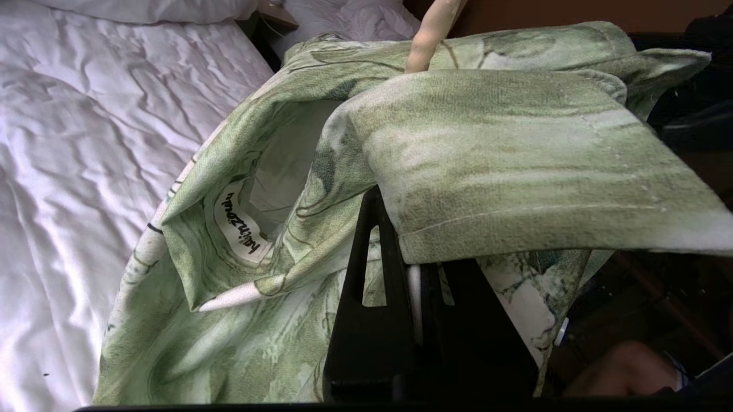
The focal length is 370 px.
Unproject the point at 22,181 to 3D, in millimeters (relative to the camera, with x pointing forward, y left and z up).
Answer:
(421, 394, 36)

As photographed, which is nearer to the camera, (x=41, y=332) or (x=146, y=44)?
(x=41, y=332)

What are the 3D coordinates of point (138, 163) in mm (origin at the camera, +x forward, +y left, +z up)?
(528, 327, 69)

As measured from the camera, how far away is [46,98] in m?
0.519

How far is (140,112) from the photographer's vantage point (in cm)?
60.2

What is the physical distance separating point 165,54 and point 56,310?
0.602 meters

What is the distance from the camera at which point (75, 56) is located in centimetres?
61.4

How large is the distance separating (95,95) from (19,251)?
31.2cm

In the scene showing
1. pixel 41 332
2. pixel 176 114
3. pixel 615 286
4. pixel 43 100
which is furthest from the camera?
pixel 615 286

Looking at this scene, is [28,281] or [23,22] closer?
[28,281]

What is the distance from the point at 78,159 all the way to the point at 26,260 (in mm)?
164

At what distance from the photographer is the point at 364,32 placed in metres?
1.600

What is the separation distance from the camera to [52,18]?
25.57 inches

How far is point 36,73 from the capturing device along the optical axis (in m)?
0.544

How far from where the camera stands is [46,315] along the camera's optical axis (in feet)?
1.130

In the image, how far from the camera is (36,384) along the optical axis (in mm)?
308

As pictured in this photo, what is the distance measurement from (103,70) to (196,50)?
0.842 ft

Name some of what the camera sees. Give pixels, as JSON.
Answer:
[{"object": "hanger", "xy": [429, 34]}]
